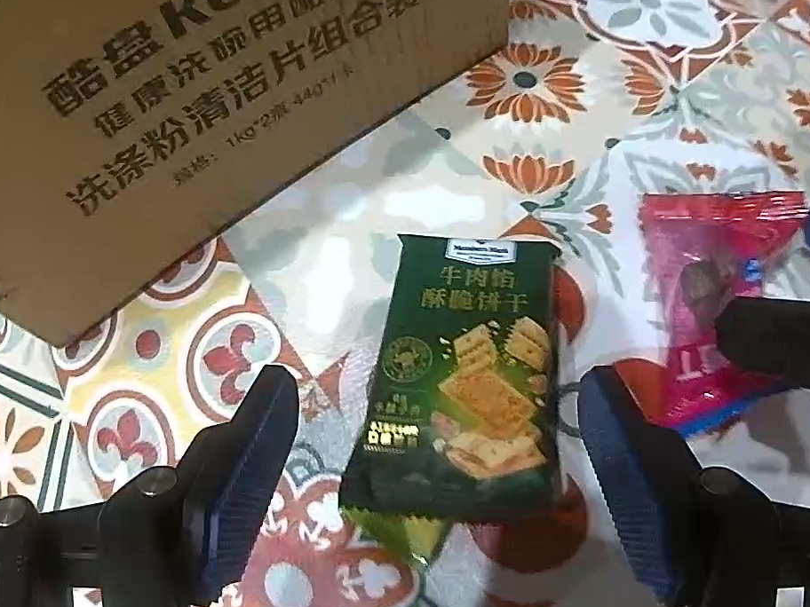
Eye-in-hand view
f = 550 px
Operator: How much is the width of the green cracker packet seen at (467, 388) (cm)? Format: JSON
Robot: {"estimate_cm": 5}
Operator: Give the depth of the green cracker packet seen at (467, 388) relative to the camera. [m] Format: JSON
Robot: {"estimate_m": 0.14}
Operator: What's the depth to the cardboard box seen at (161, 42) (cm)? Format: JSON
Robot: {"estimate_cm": 13}
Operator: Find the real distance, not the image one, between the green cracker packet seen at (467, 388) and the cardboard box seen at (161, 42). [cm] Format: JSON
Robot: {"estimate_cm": 12}
